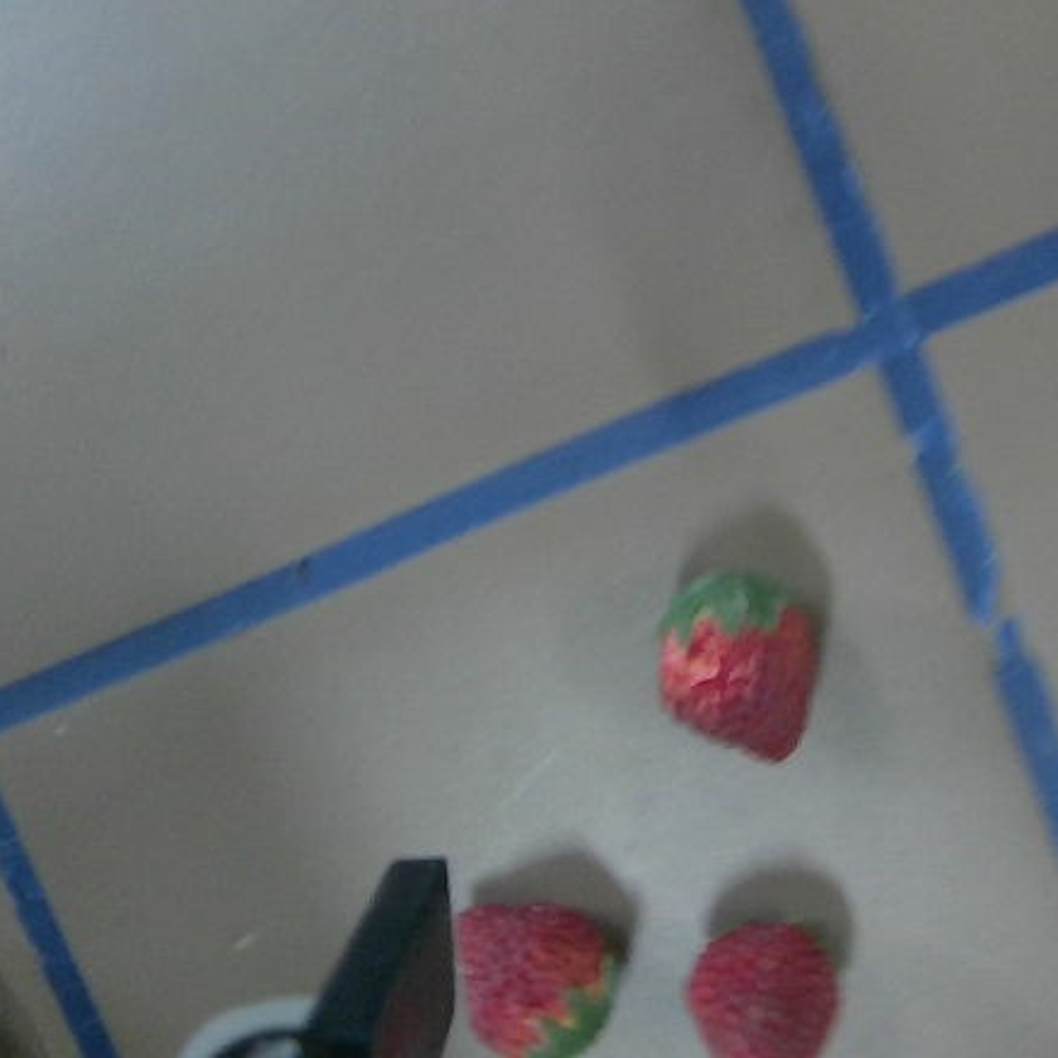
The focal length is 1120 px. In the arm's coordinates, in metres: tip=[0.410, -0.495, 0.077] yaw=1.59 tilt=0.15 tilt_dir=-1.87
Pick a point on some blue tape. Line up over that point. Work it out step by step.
Blue tape: pixel (8, 853)
Spot straight below the gripper: (785, 754)
Error right in the picture ≈ -0.189 m
Error up in the picture ≈ -0.033 m
Picture right, in the arm's axes = (cos(yaw), sin(yaw)) = (cos(1.59), sin(1.59)) = (-0.019, 1.000)
Picture up, in the arm's axes = (-sin(yaw), cos(yaw)) = (-1.000, -0.019)
Move = error right * picture right + error up * picture up = -0.189 * (-0.019, 1.000) + (-0.033) * (-1.000, -0.019) = (0.037, -0.188) m
New position = tip + move = (0.410, -0.495) + (0.037, -0.188) = (0.447, -0.683) m
Length of the move = sqrt(0.037^2 + (-0.188)^2) = 0.192 m
Lined up to begin with (within 0.02 m)? 0.192 >= 0.02, so no
